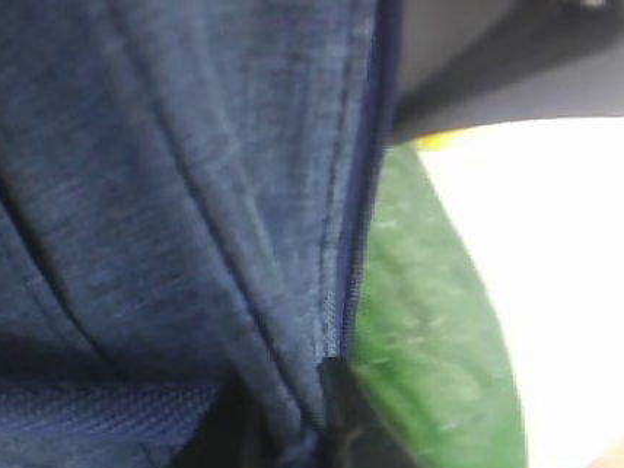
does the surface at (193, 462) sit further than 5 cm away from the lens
yes

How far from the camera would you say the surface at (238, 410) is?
about 9.7 cm

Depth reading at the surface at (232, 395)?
about 10.2 cm

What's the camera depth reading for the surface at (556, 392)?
about 33.9 cm

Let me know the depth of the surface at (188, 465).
about 8.4 cm

